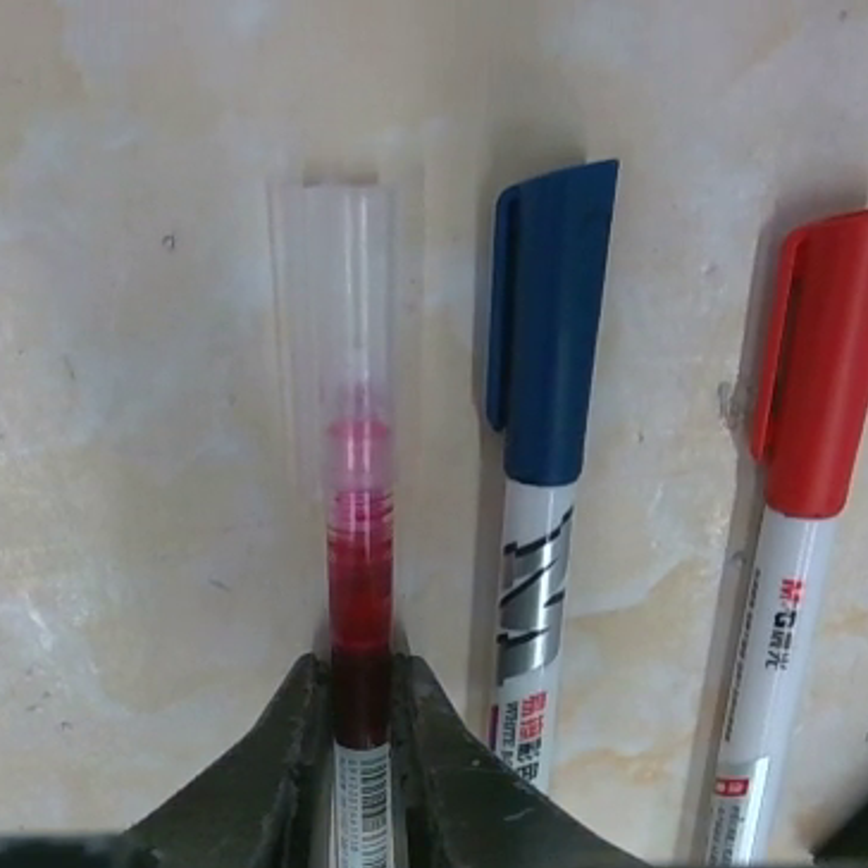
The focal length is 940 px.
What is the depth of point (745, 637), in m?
0.143
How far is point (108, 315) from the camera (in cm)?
13.0
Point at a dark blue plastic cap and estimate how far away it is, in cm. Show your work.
Location: (552, 215)
Edges: (521, 481), (559, 171)
Apparent size = √((559 − 521)² + (481 − 171)²) = 312 px
True size ≈ 4.0 cm
Depth = focal length × true size ÷ apparent size = 940 × 4.0 ÷ 312 = 12.1 cm
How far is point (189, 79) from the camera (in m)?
0.118
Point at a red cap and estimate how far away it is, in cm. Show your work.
Location: (838, 268)
Edges: (781, 510), (852, 216)
Apparent size = √((852 − 781)² + (510 − 216)²) = 302 px
True size ≈ 3.9 cm
Depth = focal length × true size ÷ apparent size = 940 × 3.9 ÷ 302 = 12.1 cm
